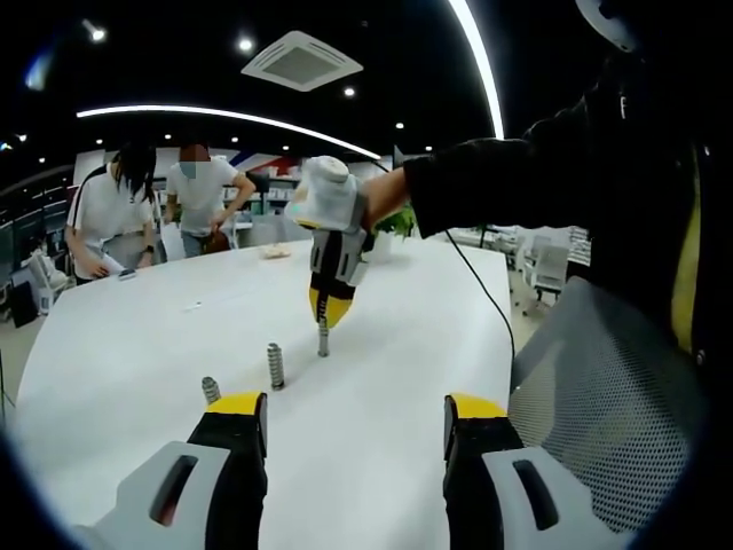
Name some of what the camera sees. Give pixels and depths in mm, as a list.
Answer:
- black sleeve (493,185): 247 mm

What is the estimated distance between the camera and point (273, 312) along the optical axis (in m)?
0.459

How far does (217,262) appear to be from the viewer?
0.839 m

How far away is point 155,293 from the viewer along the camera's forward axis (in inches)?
18.86

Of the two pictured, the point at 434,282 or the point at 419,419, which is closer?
the point at 419,419

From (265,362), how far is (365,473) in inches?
8.01

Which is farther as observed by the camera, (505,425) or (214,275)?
(214,275)

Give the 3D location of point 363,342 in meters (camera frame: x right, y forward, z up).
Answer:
(0.003, 0.376, -0.090)

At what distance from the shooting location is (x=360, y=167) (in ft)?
20.107

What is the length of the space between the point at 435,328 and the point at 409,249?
1026 millimetres

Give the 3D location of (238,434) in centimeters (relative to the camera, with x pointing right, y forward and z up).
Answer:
(-4.0, 6.1, -4.9)

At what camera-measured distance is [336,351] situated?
1.132ft

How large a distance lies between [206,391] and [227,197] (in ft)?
19.278

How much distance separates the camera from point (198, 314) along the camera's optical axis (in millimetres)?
408

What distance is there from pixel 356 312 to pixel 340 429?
294 millimetres

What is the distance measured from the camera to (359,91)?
9.492 feet

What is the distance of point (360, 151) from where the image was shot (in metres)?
5.645

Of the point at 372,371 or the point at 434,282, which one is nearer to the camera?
the point at 372,371
